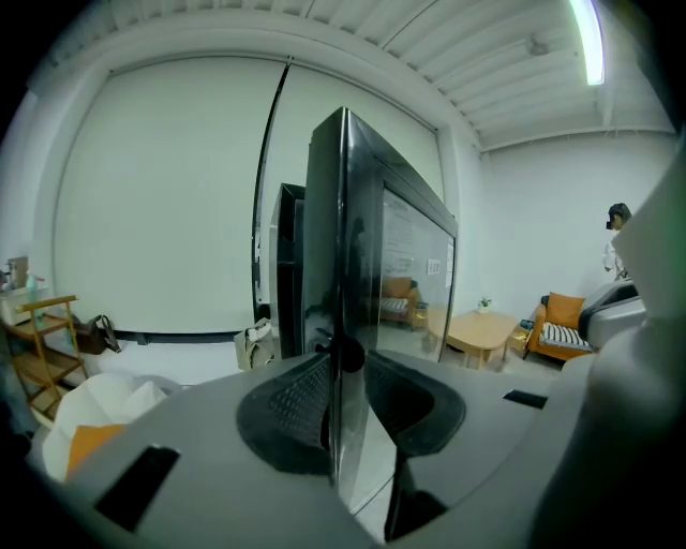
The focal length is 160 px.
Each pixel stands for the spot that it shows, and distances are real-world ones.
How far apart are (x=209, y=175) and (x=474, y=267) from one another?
8.267 feet

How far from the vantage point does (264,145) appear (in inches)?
30.58

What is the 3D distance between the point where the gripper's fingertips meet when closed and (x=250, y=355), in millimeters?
803

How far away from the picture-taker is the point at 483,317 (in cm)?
121.4

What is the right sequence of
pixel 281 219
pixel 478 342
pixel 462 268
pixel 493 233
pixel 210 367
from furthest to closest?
pixel 493 233 > pixel 462 268 > pixel 478 342 > pixel 210 367 > pixel 281 219

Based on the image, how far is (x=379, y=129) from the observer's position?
1125mm

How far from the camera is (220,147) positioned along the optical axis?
650 millimetres

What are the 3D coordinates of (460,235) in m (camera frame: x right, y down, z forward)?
(1.177, -0.385, 1.425)

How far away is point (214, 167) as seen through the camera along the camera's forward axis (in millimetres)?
664

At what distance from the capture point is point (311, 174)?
10.7 centimetres

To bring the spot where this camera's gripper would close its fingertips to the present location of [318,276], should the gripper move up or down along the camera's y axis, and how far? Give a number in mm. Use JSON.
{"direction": "up", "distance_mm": 51}

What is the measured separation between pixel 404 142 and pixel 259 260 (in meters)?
1.640

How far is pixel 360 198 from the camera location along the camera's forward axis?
0.103m

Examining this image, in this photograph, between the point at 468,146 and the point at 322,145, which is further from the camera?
the point at 468,146

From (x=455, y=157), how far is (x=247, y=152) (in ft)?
6.533

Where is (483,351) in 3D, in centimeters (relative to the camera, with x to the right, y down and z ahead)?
(88.8, 50.0, 78.5)

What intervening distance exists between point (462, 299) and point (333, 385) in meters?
1.943

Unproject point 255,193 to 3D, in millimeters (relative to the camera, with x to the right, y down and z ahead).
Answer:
(-507, -453, 799)

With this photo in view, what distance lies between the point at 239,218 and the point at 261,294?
1.511ft

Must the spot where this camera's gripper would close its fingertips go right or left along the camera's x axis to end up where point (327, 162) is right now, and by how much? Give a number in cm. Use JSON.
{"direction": "left", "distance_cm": 2.0}

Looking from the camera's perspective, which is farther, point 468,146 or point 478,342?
point 468,146

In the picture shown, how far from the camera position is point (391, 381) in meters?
0.078

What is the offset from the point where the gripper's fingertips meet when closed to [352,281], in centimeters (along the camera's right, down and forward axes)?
(-0.3, -4.8, -0.7)

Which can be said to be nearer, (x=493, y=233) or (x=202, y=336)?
(x=202, y=336)

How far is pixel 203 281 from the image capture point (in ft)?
2.369

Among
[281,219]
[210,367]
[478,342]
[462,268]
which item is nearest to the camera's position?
[281,219]

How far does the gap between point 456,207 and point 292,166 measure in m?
1.605
